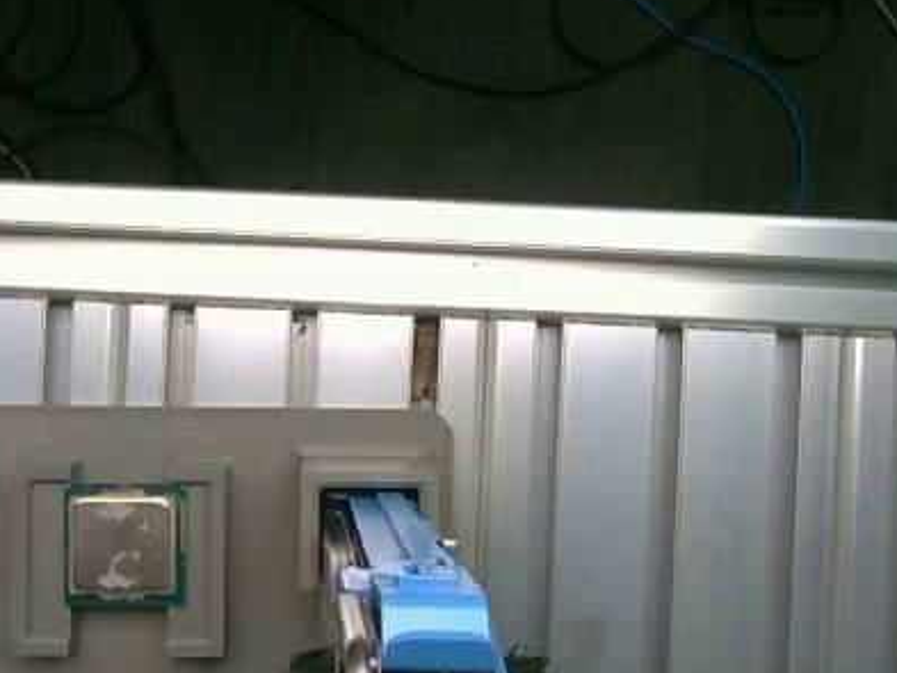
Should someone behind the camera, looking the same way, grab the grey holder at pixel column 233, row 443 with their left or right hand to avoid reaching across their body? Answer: left
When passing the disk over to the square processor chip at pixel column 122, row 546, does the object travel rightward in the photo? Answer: no
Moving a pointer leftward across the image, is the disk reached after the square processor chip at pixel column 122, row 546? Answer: no
